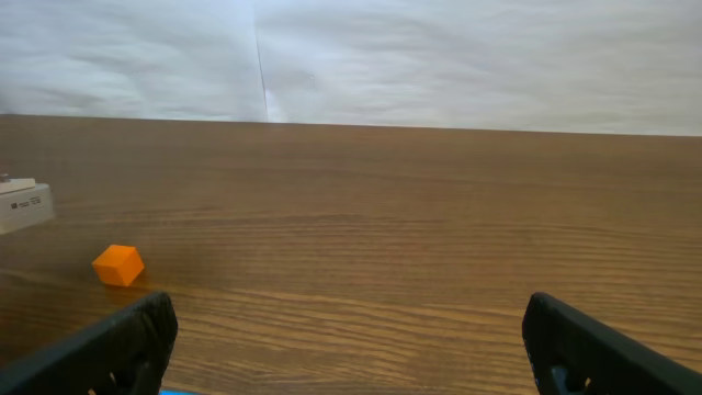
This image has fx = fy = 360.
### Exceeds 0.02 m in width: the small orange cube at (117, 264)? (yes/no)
Yes

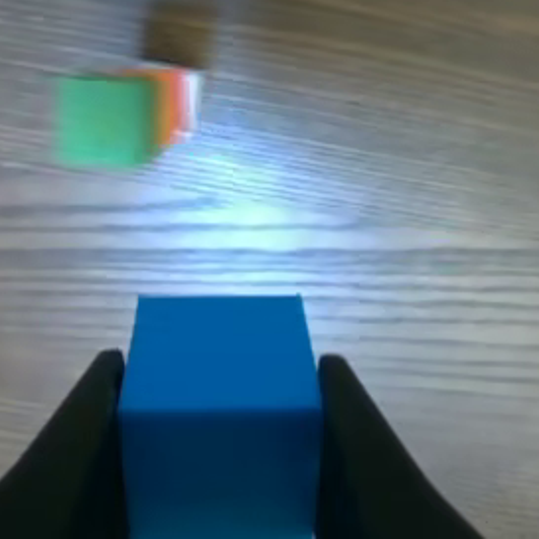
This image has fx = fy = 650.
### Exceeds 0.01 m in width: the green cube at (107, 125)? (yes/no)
Yes

